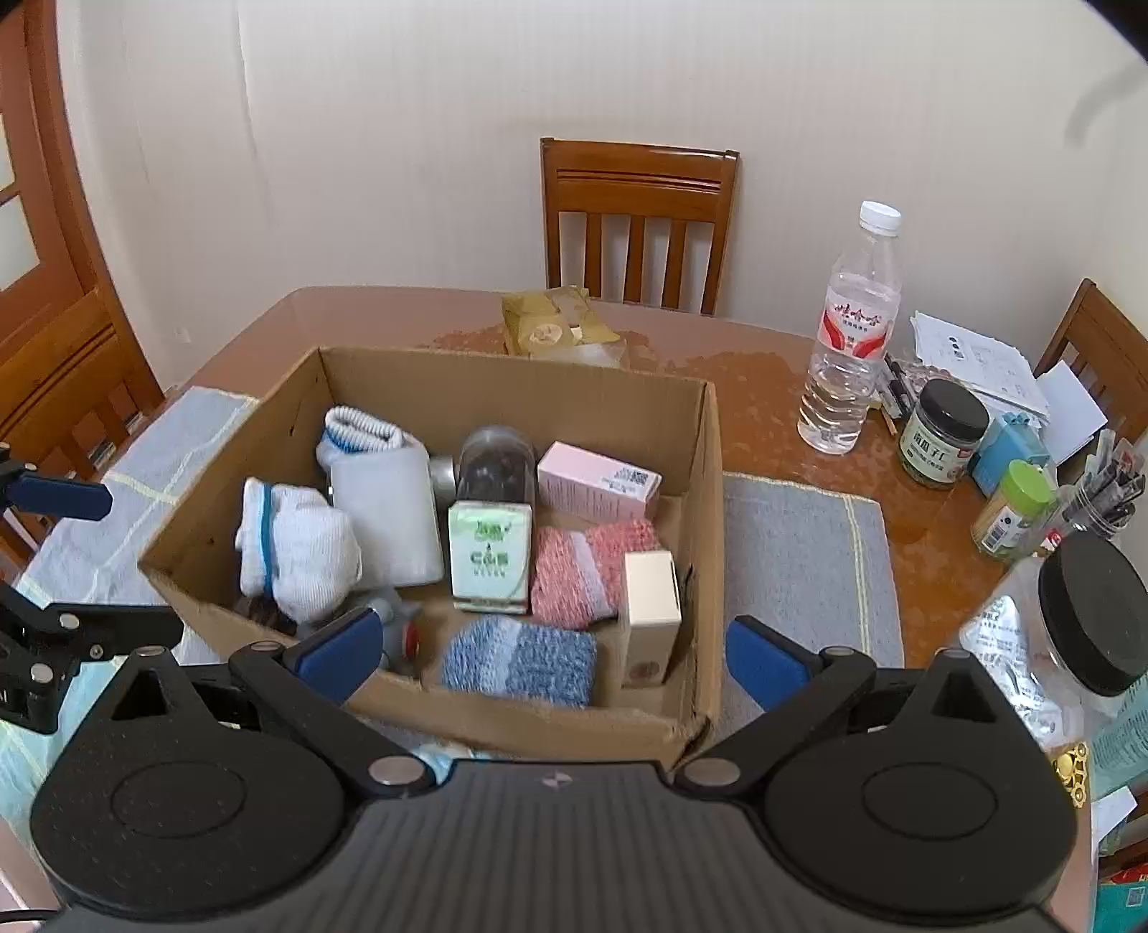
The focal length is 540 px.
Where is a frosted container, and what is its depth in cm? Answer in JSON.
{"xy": [388, 517], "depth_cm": 30.1}
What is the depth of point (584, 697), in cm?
25.4
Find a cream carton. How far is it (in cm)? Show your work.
Position in the image: (650, 614)
Endpoints: (620, 619), (681, 619)
Size in the image = 681 − 620 = 61 px
Actual size ≈ 2.8 cm
Depth = focal length × actual size / size in the image = 540 × 2.8 / 61 = 24.8 cm
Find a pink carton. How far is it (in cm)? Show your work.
Position in the image: (600, 481)
Endpoints: (537, 470), (653, 507)
Size in the image = √((653 − 537)² + (507 − 470)²) = 122 px
Actual size ≈ 8.0 cm
Depth = focal length × actual size / size in the image = 540 × 8.0 / 122 = 35.4 cm
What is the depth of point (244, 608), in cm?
26.6
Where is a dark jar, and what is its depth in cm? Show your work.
Position in the image: (499, 467)
Endpoints: (457, 461), (535, 466)
Size in the image = √((535 − 457)² + (466 − 461)²) = 78 px
Actual size ≈ 5.2 cm
Depth = focal length × actual size / size in the image = 540 × 5.2 / 78 = 36.0 cm
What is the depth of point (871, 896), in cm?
3.2
